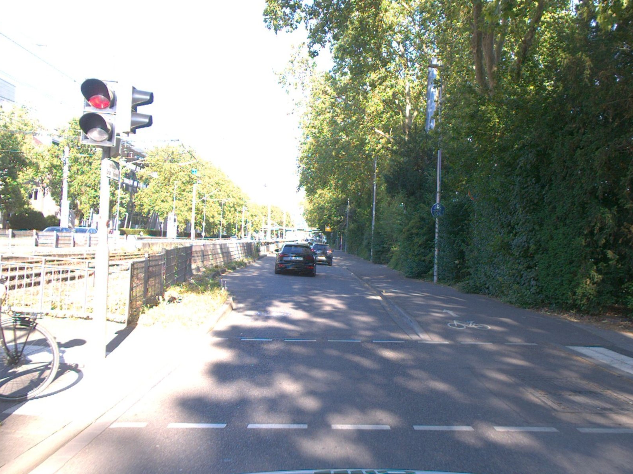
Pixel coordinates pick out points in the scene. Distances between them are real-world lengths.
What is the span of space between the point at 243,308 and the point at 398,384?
8.12m

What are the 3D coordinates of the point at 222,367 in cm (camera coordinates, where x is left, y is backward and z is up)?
(114, -774, -150)

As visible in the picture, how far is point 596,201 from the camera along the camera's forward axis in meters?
12.4

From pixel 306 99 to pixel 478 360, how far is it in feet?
113

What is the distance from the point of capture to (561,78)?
11.8m

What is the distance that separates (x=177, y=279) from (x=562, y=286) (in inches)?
384

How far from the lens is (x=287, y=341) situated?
32.7 feet

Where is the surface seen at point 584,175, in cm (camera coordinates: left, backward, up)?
(-548, -1295, 119)

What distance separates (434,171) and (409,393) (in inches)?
986

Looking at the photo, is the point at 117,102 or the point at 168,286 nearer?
the point at 117,102

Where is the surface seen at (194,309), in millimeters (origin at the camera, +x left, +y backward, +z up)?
(2434, -12784, -1374)

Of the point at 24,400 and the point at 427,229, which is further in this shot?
the point at 427,229

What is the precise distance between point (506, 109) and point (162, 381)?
10850mm

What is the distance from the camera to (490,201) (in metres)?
17.6

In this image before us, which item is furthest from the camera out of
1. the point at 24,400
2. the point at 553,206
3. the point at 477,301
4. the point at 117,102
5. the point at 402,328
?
the point at 477,301

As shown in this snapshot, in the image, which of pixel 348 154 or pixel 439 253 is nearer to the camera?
pixel 439 253

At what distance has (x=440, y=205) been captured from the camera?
26.3 meters

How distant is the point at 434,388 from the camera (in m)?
6.73

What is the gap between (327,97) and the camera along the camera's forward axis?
40308mm

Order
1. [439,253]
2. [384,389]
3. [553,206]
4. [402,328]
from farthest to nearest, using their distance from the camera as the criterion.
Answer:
[439,253]
[553,206]
[402,328]
[384,389]

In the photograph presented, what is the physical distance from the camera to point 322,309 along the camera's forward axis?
48.8 feet

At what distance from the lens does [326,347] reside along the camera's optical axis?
936 cm

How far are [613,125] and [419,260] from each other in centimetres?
1634
